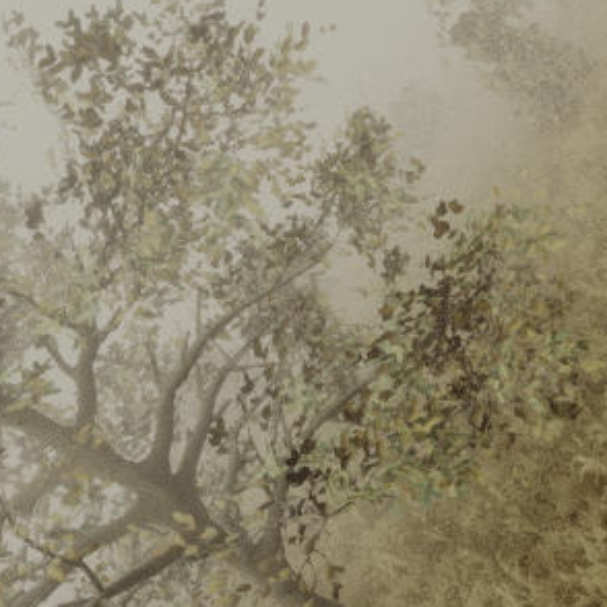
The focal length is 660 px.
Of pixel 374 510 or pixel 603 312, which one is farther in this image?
pixel 374 510

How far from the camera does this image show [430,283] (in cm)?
1233

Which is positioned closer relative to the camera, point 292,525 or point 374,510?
point 374,510

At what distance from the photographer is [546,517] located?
5739 mm

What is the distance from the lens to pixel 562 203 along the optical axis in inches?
355

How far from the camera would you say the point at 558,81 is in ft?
32.2

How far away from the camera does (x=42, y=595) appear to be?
21.0ft

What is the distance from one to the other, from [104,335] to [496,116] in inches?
455

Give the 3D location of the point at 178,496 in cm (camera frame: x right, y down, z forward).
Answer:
(-113, 181, 714)

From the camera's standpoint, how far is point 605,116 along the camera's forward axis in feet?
29.7

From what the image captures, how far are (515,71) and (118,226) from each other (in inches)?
294

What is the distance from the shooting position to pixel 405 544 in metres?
7.77

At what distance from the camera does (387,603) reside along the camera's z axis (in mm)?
7234

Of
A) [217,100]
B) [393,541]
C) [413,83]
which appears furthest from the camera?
[413,83]

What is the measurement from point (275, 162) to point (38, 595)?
13.4ft

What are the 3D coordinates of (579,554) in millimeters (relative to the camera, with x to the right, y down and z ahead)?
(2183, 1934, 5216)

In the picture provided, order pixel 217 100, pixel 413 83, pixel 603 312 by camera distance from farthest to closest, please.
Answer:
pixel 413 83 → pixel 603 312 → pixel 217 100

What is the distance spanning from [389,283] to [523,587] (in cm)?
293

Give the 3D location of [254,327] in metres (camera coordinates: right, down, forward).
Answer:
(-0.54, 0.24, 8.81)

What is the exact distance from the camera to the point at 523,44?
996 centimetres

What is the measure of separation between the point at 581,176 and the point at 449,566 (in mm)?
5227

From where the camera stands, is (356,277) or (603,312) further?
(356,277)

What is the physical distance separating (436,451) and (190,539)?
2771 millimetres
